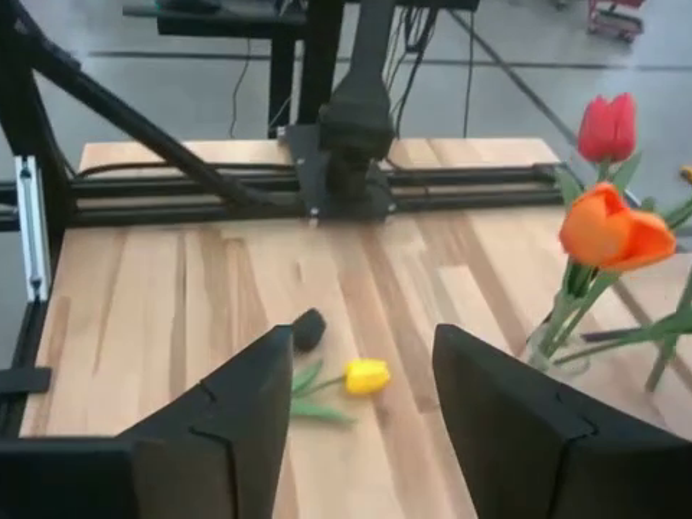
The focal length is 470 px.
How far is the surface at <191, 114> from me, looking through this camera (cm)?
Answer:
Roughly 218.4 centimetres
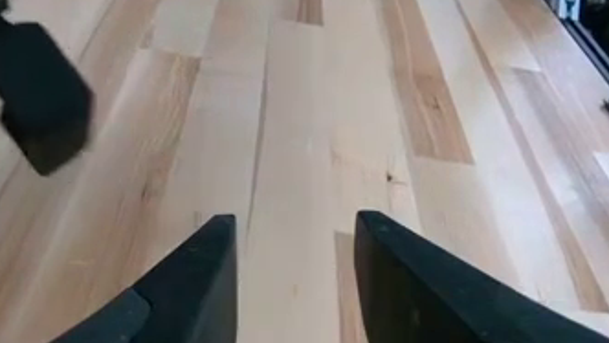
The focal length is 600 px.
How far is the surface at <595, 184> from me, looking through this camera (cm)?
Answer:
Roughly 38.2 centimetres
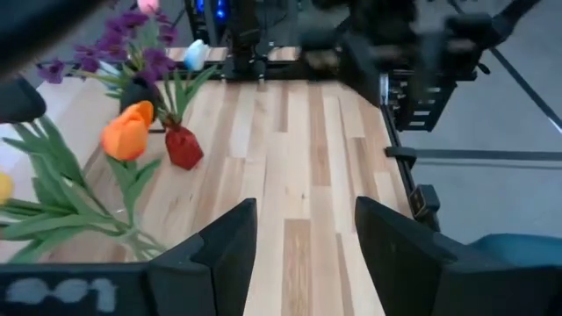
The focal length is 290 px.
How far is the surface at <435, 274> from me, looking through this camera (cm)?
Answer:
Roughly 6.0 centimetres
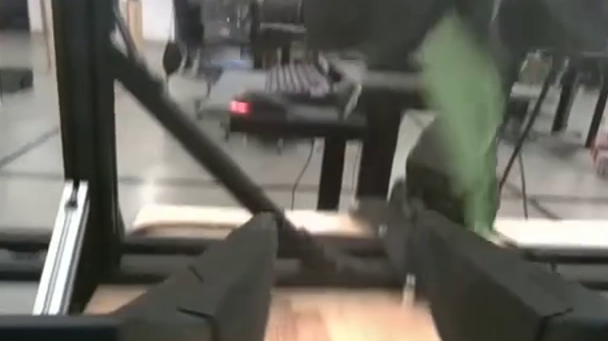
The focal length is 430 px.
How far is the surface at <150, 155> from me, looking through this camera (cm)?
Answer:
Roughly 313.9 centimetres
